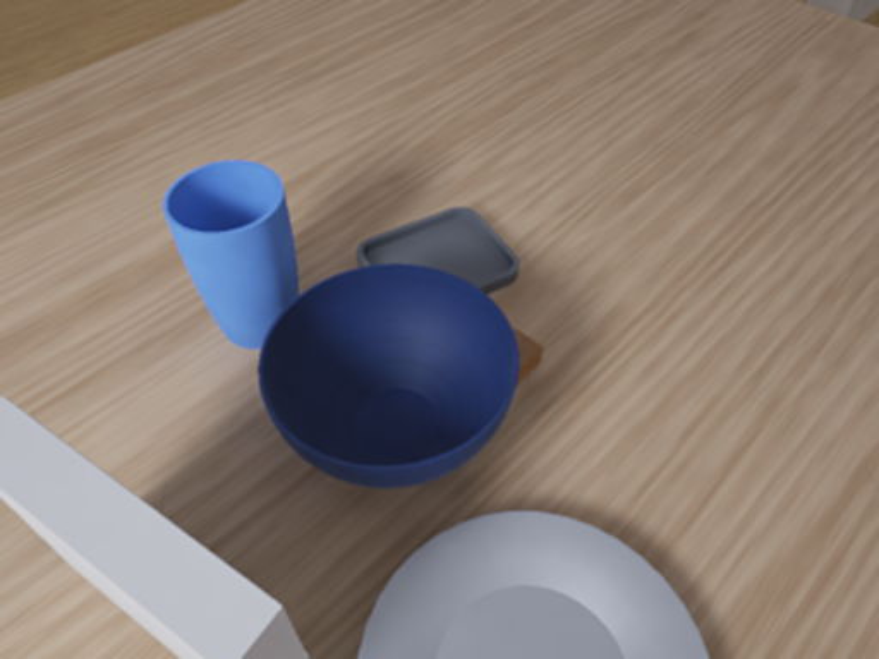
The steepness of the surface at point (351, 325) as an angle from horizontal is 58 degrees.
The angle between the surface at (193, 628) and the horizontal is 0 degrees.
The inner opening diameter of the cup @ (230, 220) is 8 cm.
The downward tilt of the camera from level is 49 degrees.
